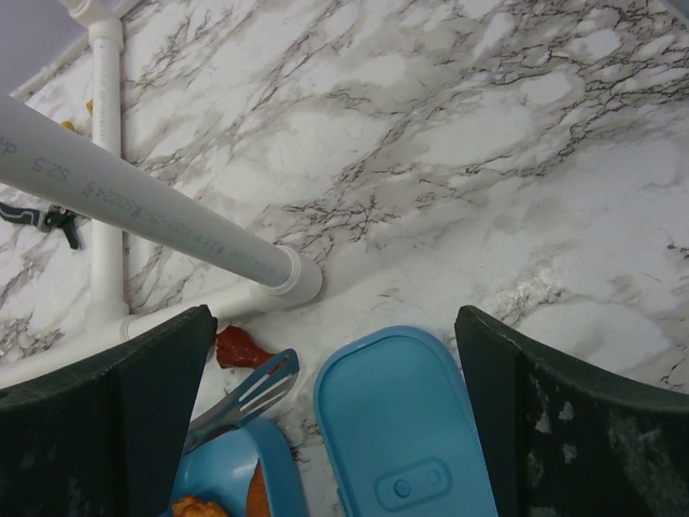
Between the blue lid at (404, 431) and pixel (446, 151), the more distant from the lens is pixel (446, 151).
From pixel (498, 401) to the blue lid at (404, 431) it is 17.2 centimetres.
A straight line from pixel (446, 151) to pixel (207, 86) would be 25.3 centimetres long.
